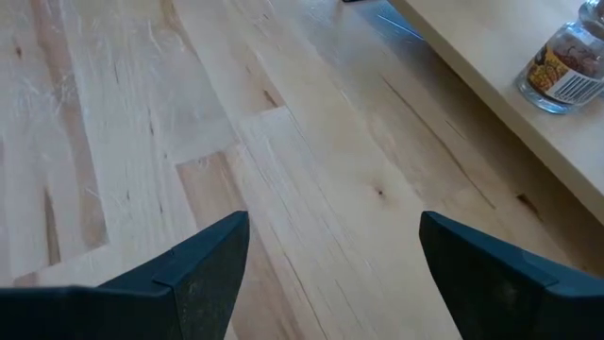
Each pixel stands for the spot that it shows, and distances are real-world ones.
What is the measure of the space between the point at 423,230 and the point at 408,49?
0.227 meters

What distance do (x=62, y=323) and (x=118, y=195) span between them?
16.2 centimetres

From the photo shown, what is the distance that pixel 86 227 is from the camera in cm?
16.4

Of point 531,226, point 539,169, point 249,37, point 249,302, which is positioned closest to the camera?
point 249,302

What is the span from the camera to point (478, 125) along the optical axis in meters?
0.240

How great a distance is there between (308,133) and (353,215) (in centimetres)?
6.7

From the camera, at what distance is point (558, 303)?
0.177ft

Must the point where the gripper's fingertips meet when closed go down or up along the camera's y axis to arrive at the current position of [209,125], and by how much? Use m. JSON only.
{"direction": "up", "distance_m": 0.050}

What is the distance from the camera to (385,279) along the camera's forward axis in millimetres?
169

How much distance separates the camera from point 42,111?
200 millimetres

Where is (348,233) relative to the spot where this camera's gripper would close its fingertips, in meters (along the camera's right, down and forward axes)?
(0.014, 0.019, 0.071)

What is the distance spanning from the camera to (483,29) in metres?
0.232

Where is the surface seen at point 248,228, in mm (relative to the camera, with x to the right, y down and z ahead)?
(-20, 20, 106)

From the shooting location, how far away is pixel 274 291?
0.159 m

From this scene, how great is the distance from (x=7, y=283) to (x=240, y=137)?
140 millimetres

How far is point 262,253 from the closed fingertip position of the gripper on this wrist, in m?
0.074

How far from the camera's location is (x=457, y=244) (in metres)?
0.083

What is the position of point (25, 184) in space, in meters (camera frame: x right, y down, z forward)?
(-0.162, 0.008, 0.173)

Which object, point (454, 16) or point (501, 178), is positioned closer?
point (501, 178)

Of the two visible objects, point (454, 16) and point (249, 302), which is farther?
point (454, 16)

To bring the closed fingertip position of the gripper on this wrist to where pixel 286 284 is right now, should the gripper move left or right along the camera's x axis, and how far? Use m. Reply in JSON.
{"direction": "left", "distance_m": 0.022}

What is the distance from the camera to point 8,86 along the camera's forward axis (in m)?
0.207

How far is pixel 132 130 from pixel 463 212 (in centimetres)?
22.4

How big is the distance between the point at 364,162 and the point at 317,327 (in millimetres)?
107

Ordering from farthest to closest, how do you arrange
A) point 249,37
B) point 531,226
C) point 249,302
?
point 249,37 → point 531,226 → point 249,302

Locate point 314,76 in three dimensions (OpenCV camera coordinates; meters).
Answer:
(0.006, -0.076, 0.247)

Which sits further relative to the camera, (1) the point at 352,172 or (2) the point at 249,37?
(2) the point at 249,37
